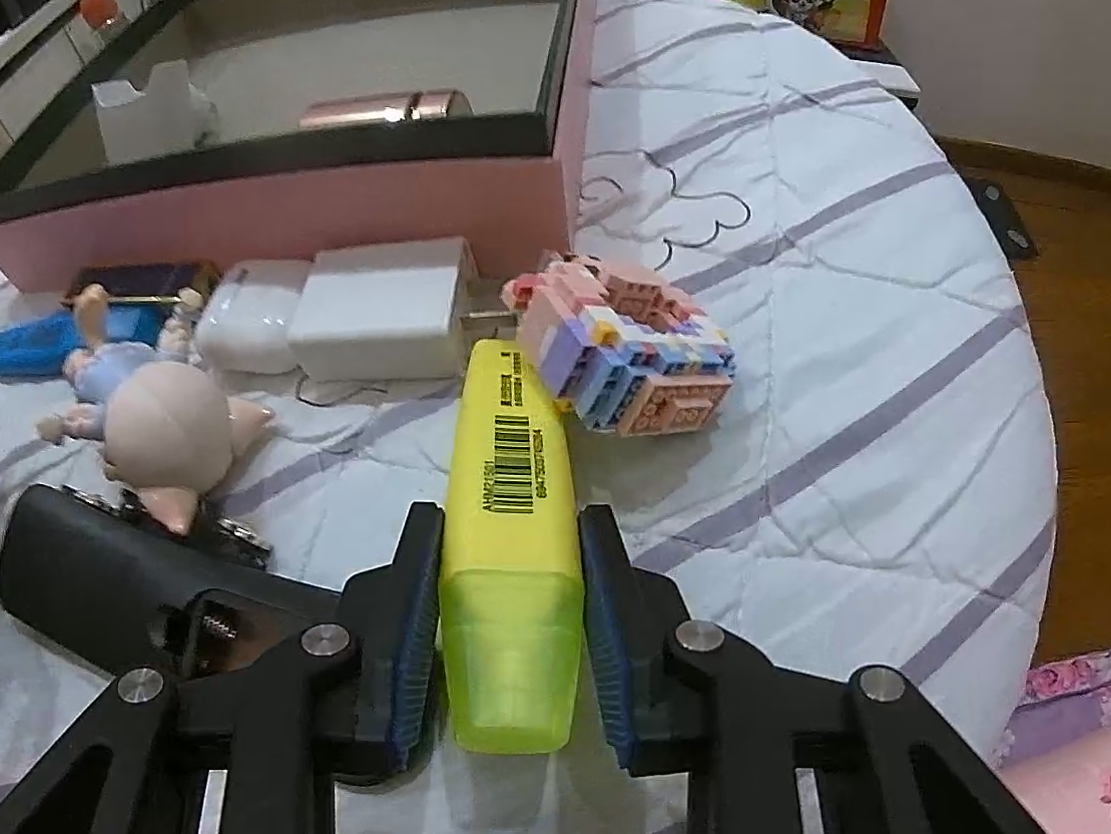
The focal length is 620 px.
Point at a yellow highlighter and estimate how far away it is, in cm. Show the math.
Position in the image: (509, 557)
Endpoints: (443, 546), (578, 546)
Size in the image = 578 - 443 = 135 px
Physical size ≈ 2.4 cm
Distance from the camera = focal length * physical size / size in the image = 620 * 2.4 / 135 = 11.0 cm
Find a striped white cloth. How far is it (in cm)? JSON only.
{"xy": [860, 507], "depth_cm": 13.4}
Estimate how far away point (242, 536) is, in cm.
15.0
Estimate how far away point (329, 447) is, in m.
0.17
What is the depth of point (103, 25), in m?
0.82
